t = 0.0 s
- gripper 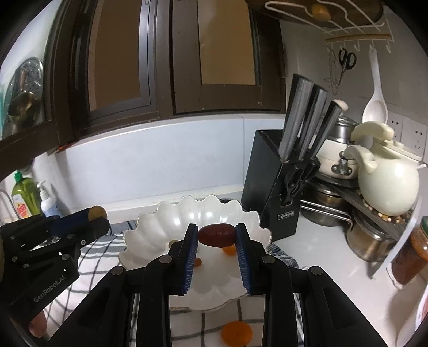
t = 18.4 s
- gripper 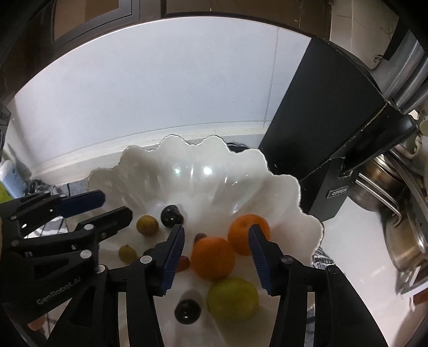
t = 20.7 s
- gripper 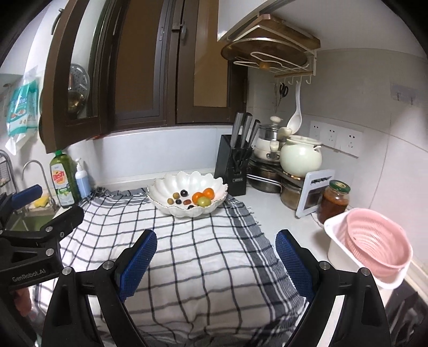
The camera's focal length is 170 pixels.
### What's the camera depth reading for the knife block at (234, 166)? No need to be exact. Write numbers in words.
Six hundred fourteen millimetres.

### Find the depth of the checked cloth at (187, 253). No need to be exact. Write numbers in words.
Three hundred seventy-nine millimetres.

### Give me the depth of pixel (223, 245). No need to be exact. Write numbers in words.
Four hundred twelve millimetres.

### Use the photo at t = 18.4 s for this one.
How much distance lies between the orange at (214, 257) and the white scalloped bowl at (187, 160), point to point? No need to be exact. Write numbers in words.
One hundred forty millimetres.

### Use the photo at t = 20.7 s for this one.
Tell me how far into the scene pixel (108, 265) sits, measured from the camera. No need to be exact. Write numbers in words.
Sixty-eight millimetres.

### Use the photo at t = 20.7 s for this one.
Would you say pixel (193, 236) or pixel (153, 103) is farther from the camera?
Pixel (153, 103).

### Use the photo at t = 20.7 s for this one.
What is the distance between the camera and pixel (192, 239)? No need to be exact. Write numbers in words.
Four hundred twenty-seven millimetres.

